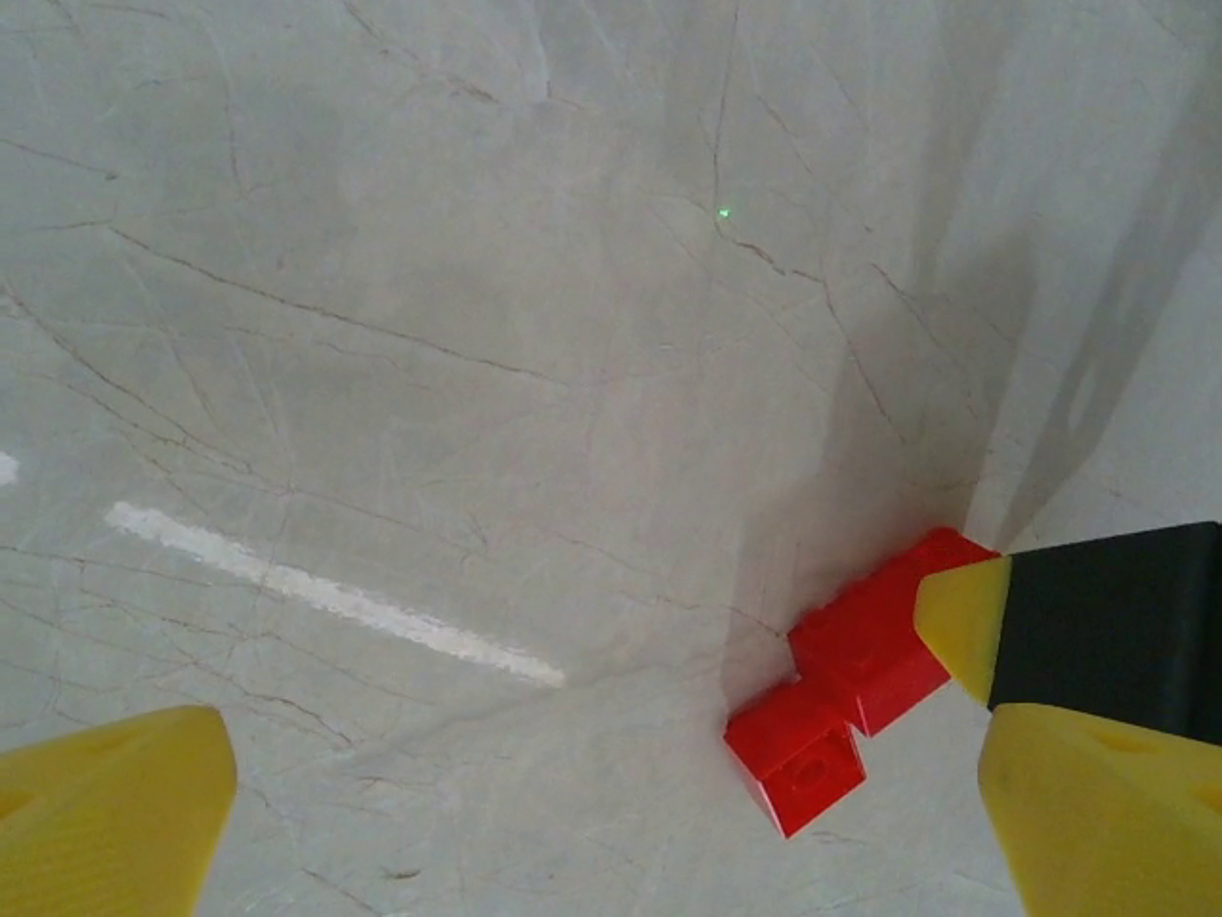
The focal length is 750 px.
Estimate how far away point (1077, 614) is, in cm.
15.8
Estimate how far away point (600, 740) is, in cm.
21.0
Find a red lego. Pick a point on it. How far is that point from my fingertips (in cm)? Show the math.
Where the fingertips would meet: pixel (606, 744), depth ≈ 9.3 cm
Red lego: pixel (791, 740), depth ≈ 21.2 cm
Forward = object depth - fingertip depth = 21.2 - 9.3 = 11.9 cm
Right of the fingertips ≈ 5.3 cm
Down from the fingertips ≈ 4.4 cm
Total distance = √(forward² + right² + down²) = √(11.9² + 5.3² + 4.4²) = 13.7 cm
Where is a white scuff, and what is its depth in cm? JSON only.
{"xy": [205, 545], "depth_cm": 14.9}
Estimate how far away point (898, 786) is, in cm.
27.9
